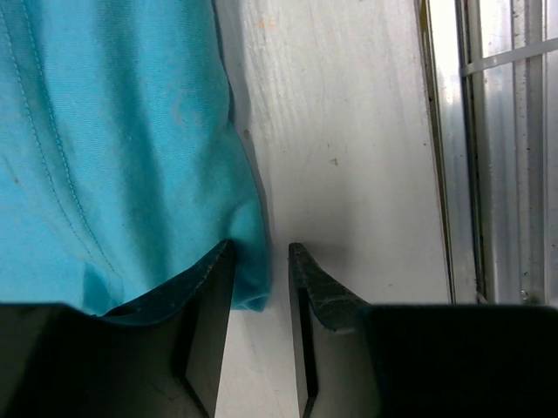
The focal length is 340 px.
Give me the side offset to the turquoise cloth @ (126, 178), measured from the fingertips. I need it in centimeters.
left by 4.8 cm

How far forward must the end effector still travel before its fingertips come level with the turquoise cloth @ (126, 178), in centimeters?
0.6 cm

